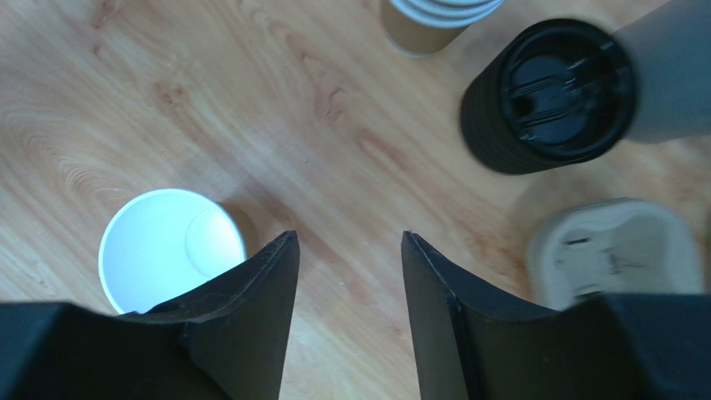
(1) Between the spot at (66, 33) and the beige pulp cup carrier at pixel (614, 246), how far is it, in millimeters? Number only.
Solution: 482
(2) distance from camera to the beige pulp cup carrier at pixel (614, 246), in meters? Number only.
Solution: 0.278
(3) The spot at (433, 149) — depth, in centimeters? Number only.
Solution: 30.6
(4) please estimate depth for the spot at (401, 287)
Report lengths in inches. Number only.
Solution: 12.1
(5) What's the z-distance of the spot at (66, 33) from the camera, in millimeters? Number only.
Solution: 300
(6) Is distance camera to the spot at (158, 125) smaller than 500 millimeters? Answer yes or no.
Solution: yes
